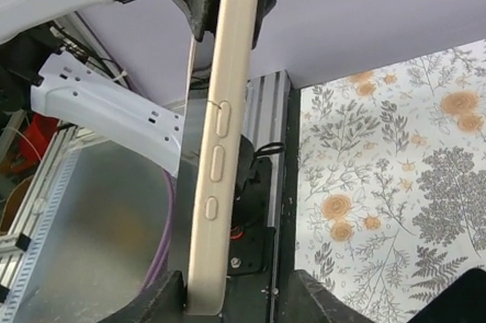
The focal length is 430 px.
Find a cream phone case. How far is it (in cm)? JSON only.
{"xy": [228, 73], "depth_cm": 13.5}
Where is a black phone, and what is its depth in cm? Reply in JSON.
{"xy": [472, 316], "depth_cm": 42.5}
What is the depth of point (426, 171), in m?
0.54
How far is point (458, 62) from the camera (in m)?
0.62
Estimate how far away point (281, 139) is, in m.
0.69
